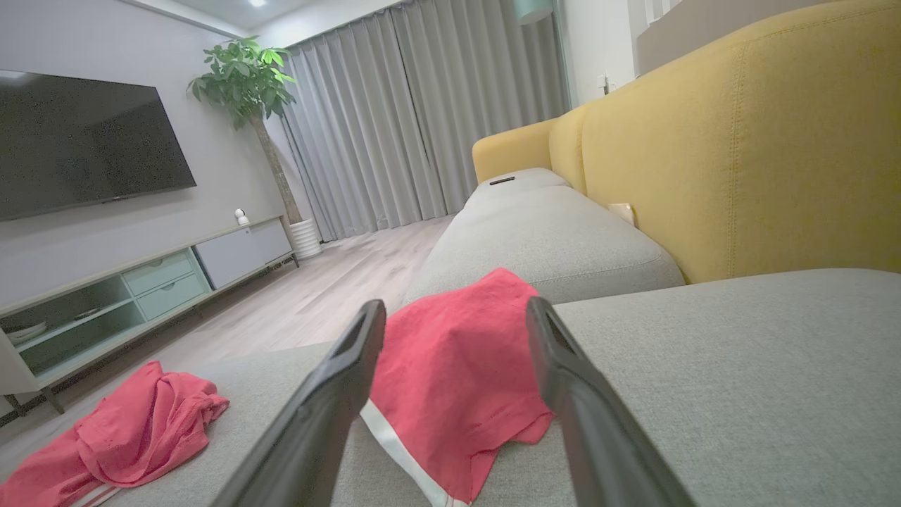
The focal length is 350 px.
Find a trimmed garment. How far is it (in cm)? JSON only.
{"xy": [450, 373], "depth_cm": 23.5}
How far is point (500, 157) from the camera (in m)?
2.813
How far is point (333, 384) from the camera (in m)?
0.078
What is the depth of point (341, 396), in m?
0.077
